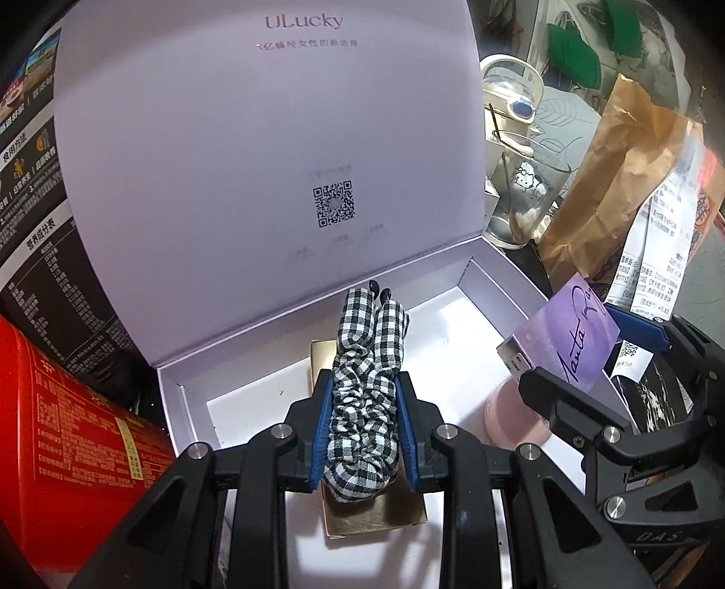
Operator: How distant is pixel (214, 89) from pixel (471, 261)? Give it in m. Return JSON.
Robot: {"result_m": 0.194}
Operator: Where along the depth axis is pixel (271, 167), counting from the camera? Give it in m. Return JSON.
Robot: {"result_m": 0.096}
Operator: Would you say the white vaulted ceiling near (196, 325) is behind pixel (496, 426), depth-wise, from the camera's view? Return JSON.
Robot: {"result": null}
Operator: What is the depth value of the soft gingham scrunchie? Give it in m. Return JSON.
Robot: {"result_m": 0.105}
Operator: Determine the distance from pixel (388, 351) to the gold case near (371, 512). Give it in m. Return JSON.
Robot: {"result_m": 0.072}
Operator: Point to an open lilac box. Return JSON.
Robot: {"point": [503, 290]}
